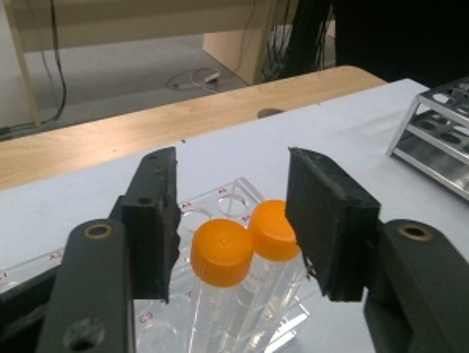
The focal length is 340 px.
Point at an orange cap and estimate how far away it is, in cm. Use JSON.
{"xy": [222, 251], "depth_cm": 11.0}
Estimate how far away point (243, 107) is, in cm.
46.0
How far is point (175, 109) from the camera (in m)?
0.445
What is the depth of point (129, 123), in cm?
41.1
